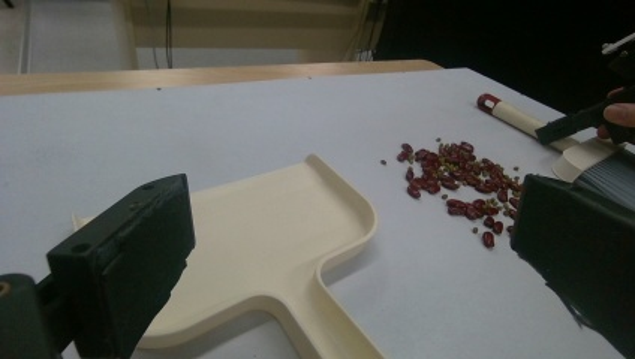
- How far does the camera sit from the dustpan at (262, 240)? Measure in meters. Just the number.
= 0.212
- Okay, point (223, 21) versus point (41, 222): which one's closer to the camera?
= point (41, 222)
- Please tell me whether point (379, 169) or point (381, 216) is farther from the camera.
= point (379, 169)
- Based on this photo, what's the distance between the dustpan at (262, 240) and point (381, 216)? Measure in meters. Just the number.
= 0.098
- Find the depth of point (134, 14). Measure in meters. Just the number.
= 1.270
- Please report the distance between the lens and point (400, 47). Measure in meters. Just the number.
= 1.403
